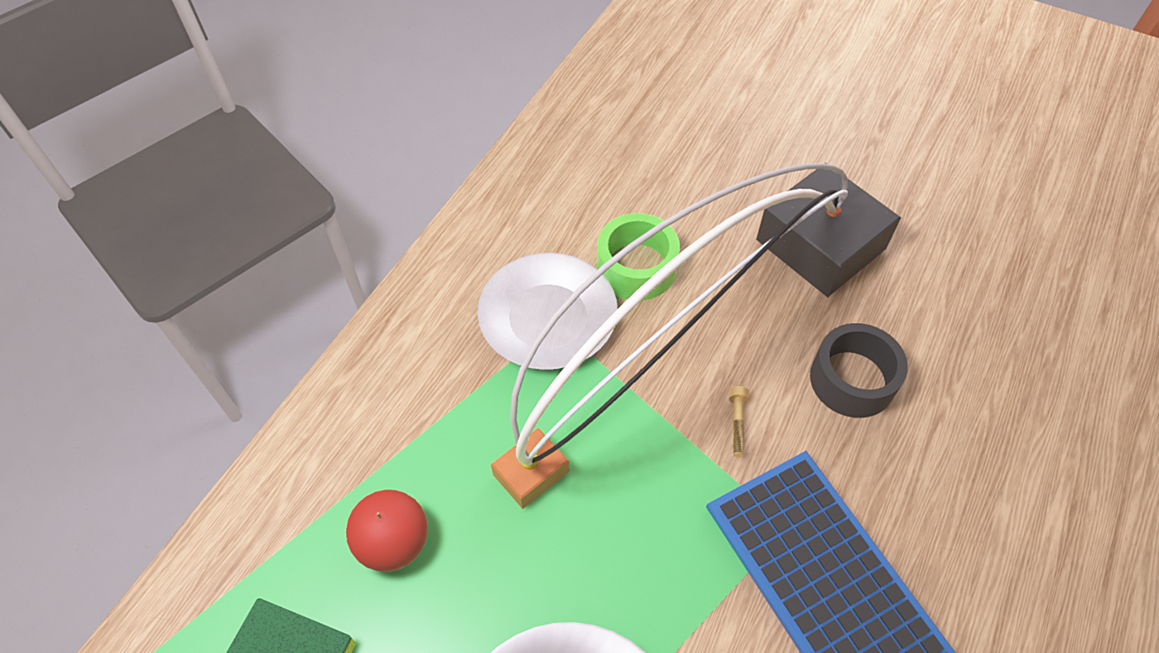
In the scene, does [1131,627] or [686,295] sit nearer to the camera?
[1131,627]

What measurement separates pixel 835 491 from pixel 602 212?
469 mm

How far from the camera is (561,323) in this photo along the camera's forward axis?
1054 millimetres

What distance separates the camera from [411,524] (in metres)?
0.856

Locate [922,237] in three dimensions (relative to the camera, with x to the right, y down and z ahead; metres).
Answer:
(0.449, -0.116, 1.132)

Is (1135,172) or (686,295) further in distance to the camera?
(1135,172)

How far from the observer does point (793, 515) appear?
910 millimetres

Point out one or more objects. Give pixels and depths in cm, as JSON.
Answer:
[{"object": "bolt", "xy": [738, 402], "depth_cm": 98.3}]

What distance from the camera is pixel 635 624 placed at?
0.867 m

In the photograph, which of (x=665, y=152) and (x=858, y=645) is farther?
(x=665, y=152)

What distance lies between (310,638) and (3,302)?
6.129 ft

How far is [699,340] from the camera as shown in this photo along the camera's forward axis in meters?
1.048

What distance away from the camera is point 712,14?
1373mm

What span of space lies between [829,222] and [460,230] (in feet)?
1.537

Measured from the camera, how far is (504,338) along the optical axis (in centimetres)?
103.4

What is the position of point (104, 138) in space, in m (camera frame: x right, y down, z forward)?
(-1.382, -0.546, 2.519)

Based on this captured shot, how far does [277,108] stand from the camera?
258.5 centimetres

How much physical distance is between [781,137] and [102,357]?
5.721ft
